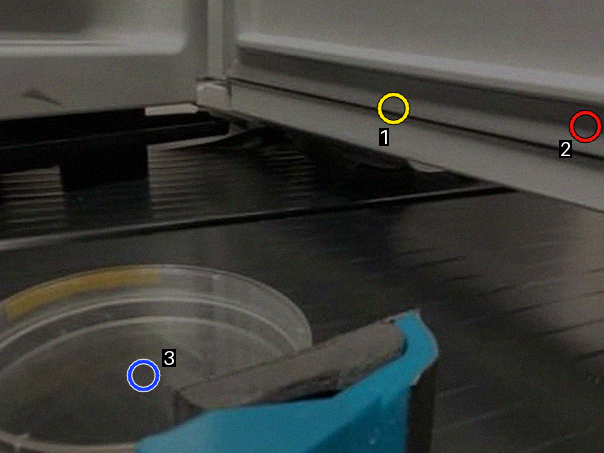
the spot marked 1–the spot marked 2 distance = 0.101 m
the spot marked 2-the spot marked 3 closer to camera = The spot marked 3
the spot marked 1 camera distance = 0.328 m
